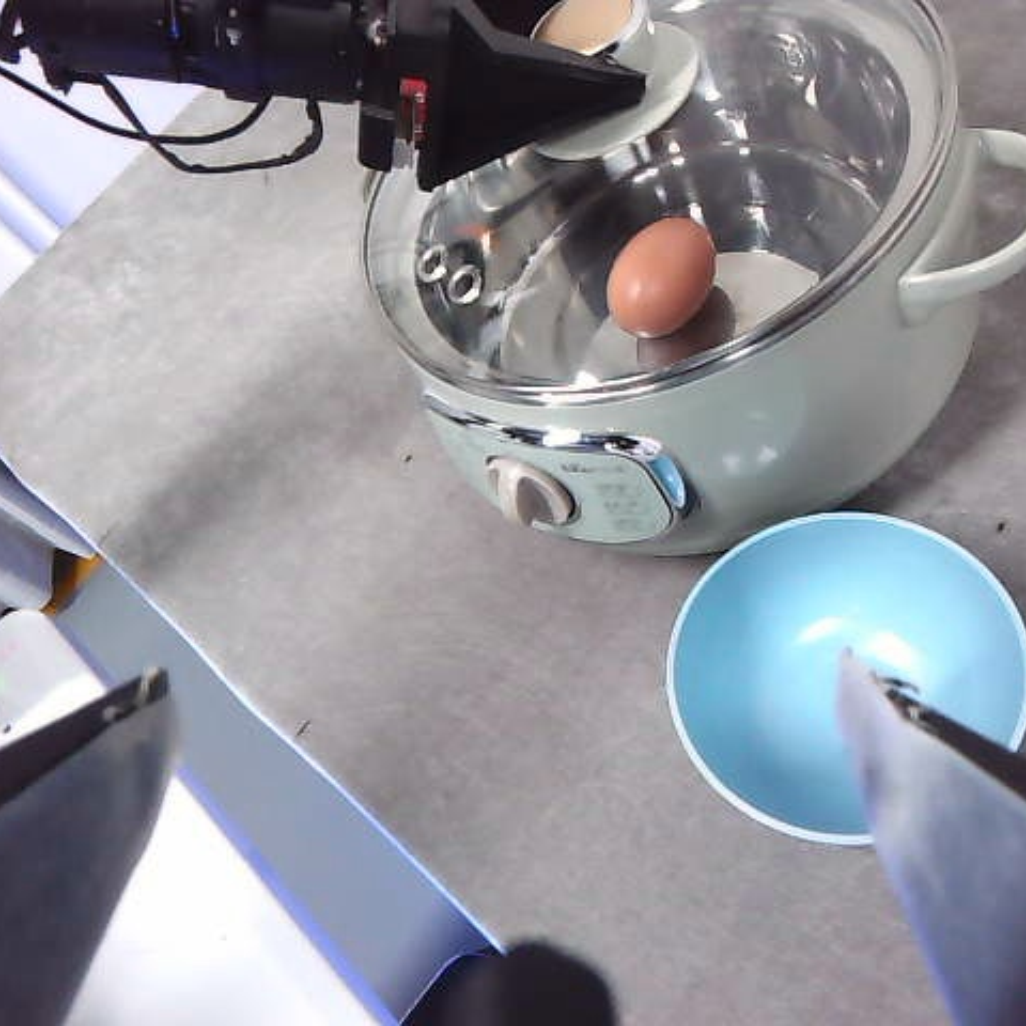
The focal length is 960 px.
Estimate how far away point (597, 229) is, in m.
0.49
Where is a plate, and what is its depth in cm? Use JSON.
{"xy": [824, 644], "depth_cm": 38.5}
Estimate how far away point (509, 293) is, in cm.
47.2
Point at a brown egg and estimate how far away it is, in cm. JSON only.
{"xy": [661, 272], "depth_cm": 41.7}
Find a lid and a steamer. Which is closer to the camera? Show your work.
Lid: pixel (824, 129), depth ≈ 42.7 cm
Steamer: pixel (757, 430), depth ≈ 34.4 cm
Depths: 34.4 < 42.7
Answer: steamer
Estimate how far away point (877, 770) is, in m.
0.12
